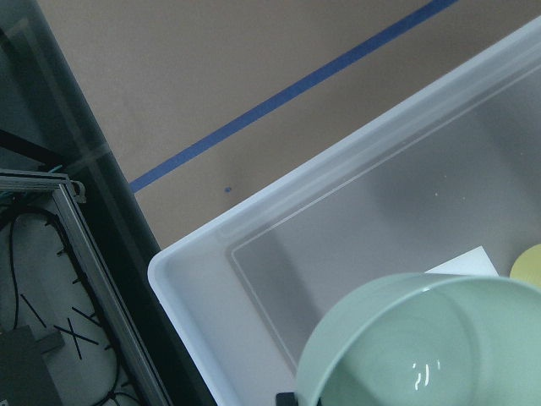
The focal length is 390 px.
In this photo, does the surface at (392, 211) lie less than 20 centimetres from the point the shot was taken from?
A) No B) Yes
A

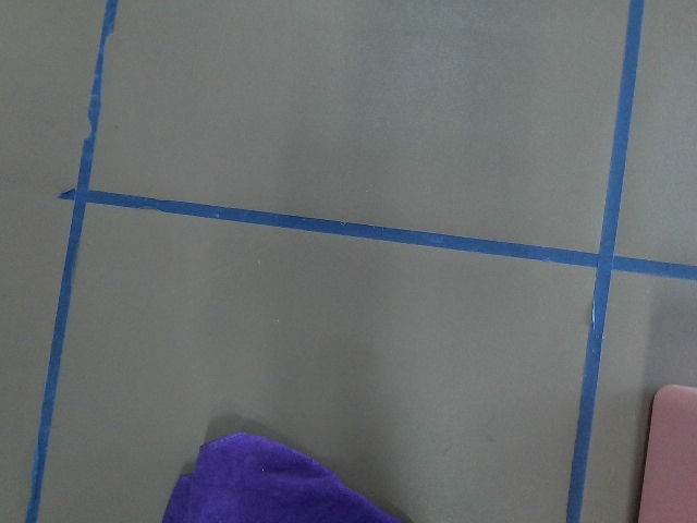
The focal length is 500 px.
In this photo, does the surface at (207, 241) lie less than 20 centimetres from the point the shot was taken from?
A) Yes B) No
B

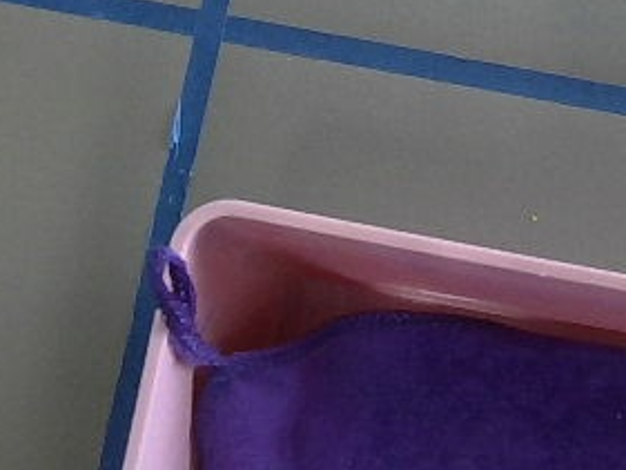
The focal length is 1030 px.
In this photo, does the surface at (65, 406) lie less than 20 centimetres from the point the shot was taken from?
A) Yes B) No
B

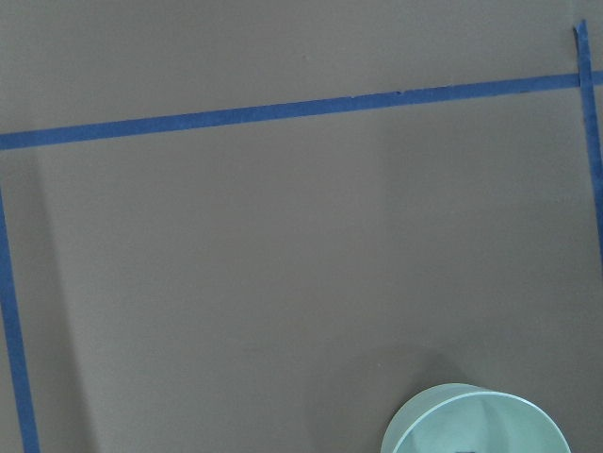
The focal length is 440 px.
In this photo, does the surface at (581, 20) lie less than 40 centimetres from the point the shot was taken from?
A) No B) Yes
B

